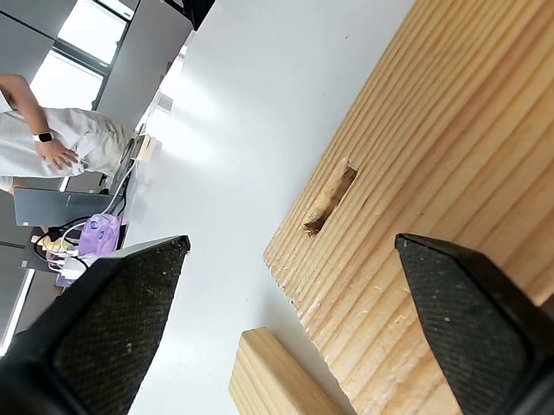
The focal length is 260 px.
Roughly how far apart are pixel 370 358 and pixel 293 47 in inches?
10.60

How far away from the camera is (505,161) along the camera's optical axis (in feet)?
0.280

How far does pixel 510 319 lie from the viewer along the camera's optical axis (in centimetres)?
5.1

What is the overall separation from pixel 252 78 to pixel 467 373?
32.8 cm

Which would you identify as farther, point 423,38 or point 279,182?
point 279,182

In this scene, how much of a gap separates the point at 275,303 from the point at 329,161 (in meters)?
0.093

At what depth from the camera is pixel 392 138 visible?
0.120 meters

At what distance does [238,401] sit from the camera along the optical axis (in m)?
0.145

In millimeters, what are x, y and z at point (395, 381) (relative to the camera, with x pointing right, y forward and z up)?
(39, 92, -55)

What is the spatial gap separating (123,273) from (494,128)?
0.403 ft

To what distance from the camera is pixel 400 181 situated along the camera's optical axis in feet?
0.365

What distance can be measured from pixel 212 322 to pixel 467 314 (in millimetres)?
192

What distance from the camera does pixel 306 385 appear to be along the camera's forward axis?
125 mm

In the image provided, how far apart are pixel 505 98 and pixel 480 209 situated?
40 mm

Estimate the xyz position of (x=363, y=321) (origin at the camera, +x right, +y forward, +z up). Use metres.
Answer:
(0.033, 0.107, -0.040)

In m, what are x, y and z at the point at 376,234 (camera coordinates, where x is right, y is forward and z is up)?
(0.040, 0.113, -0.005)

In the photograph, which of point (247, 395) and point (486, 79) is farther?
point (247, 395)

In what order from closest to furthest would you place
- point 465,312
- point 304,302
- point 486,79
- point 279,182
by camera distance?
point 465,312 < point 486,79 < point 304,302 < point 279,182

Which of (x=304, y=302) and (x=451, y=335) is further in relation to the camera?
(x=304, y=302)

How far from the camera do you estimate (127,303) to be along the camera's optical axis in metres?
0.064

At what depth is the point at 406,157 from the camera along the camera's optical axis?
113 millimetres

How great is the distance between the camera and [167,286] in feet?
0.272

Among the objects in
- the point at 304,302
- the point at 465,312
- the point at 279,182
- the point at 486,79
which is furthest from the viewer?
the point at 279,182
